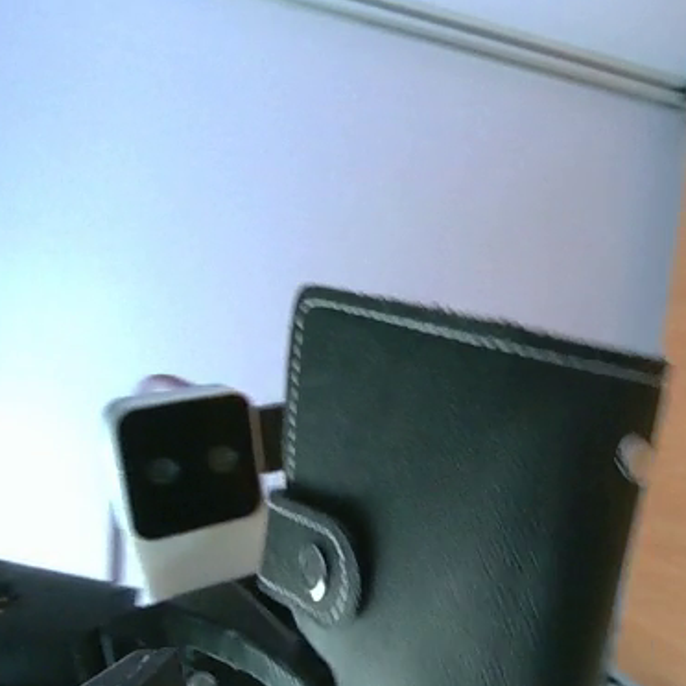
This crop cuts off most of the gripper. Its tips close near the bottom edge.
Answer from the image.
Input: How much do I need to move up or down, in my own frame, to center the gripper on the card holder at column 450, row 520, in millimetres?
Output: Up by 4 mm
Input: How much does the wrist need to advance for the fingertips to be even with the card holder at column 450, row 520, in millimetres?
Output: 33 mm
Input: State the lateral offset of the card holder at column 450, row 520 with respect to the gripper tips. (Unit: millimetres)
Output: Right by 1 mm
